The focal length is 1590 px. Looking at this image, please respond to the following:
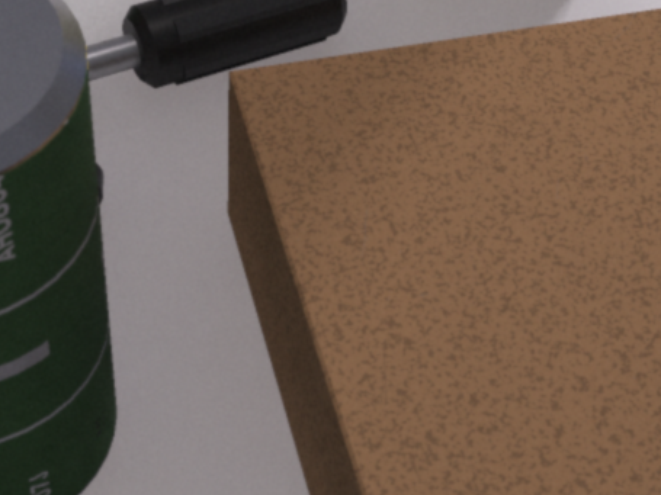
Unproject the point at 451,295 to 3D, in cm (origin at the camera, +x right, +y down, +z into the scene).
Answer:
(2.6, 1.0, 34.1)

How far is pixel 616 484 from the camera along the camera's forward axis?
1.026 ft

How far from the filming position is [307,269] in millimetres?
344

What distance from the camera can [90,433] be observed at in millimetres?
350

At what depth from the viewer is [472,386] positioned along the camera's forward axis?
0.326m

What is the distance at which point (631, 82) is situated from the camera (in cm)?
38.7

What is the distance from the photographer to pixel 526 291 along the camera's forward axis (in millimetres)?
343

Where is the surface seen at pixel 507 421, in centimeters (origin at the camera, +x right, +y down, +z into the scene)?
(3.5, 3.5, 32.1)

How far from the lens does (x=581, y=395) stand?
12.83 inches

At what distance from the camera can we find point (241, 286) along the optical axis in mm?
408

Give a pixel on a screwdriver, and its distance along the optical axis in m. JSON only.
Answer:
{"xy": [225, 22], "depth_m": 0.440}
